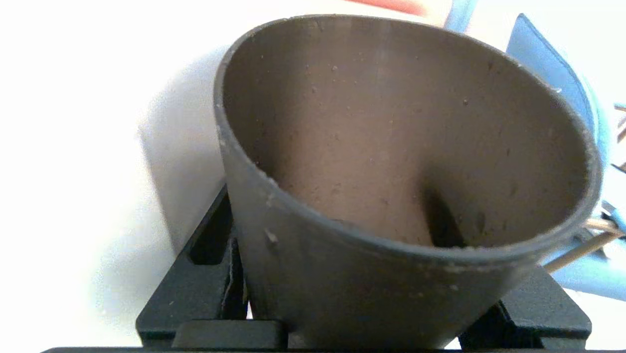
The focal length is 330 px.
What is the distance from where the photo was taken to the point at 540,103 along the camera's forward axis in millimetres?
77

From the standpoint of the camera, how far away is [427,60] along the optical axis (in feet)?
0.328

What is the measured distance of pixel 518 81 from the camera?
0.270ft

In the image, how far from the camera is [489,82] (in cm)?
8.9

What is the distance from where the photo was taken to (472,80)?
0.306 feet

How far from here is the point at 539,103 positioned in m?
0.078

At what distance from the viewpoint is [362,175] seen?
12.7 cm

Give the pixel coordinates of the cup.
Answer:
(391, 172)

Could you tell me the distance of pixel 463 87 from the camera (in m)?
0.096
